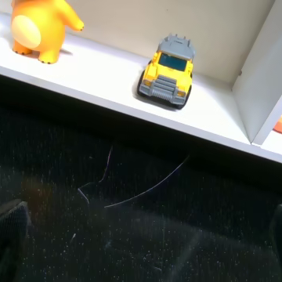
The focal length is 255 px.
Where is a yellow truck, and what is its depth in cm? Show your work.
Location: (167, 71)
Endpoints: (149, 61), (192, 77)
Size in pixels = √((192 − 149)² + (77 − 61)²) = 46 px
True size ≈ 5.4 cm
Depth = focal length × true size ÷ size in pixels = 255 × 5.4 ÷ 46 = 29.9 cm
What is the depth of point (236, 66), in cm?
43.2
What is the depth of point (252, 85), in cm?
34.8
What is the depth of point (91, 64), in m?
0.37
